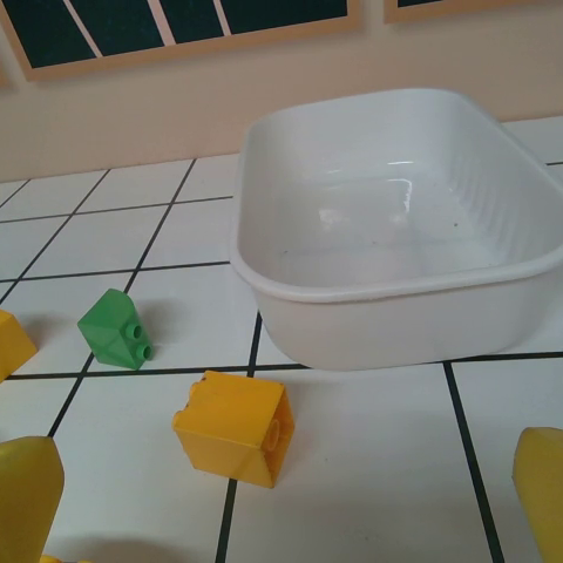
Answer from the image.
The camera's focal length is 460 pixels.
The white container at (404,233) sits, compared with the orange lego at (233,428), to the right in the photo.
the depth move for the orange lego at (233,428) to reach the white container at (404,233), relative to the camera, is farther
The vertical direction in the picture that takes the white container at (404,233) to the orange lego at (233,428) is down.
